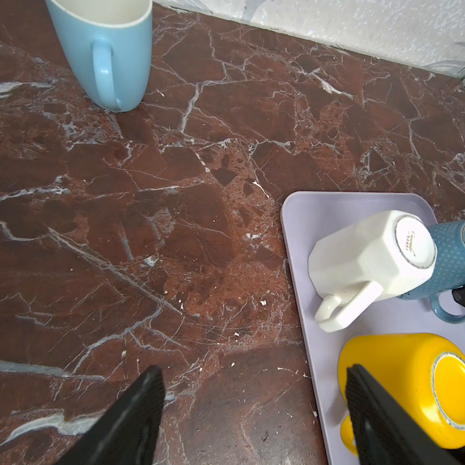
How far should the hand move laterally to line up with the white mug seen at (374,260)? Right 10.7 centimeters
Still short of the white mug seen at (374,260) after the jaws advance 27 centimeters straight ahead? (Y/N) N
